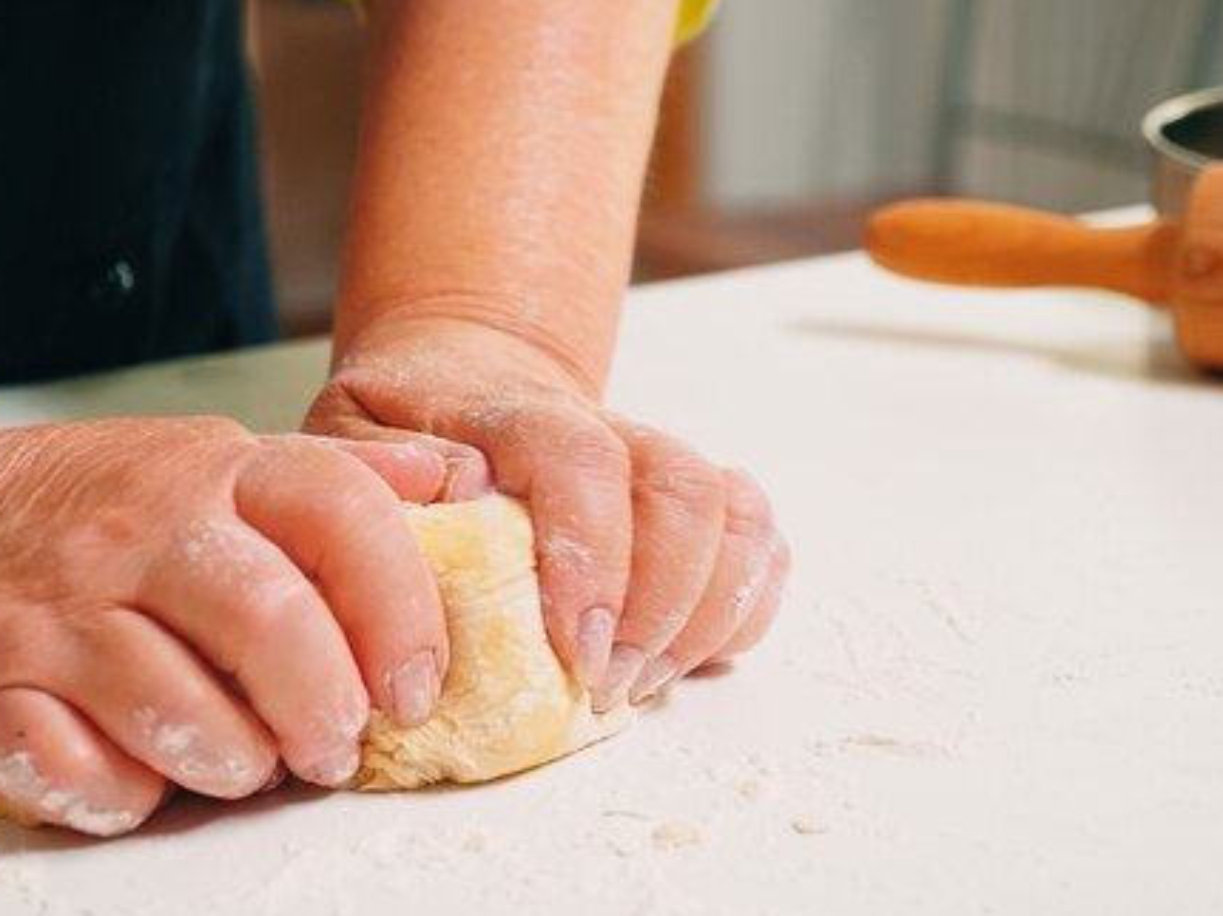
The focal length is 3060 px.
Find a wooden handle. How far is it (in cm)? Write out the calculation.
Position in the image: (1019, 248)
Endpoints: (868, 231), (1170, 263)
Apparent size = √((1170 − 868)² + (263 − 231)²) = 304 px
Real size ≈ 10.6 cm
Depth = focal length × real size ÷ apparent size = 3060 × 10.6 ÷ 304 = 106.7 cm
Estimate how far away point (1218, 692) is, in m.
0.787
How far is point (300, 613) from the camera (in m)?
0.722
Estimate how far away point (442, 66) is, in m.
0.939
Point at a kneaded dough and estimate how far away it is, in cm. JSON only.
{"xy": [476, 689], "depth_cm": 75.1}
